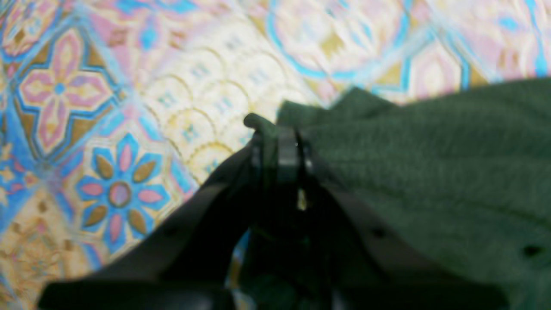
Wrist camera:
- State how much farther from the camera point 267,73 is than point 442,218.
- Measured from the camera, point 267,73 sits behind point 442,218 by 2.7 cm.
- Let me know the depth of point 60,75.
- In camera coordinates, point 60,75 has a depth of 17.0 cm.
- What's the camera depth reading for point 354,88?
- The distance from the camera to point 354,88 is 13.8 cm.
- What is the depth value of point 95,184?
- Judging by eye, point 95,184 is 15.9 cm from the camera.
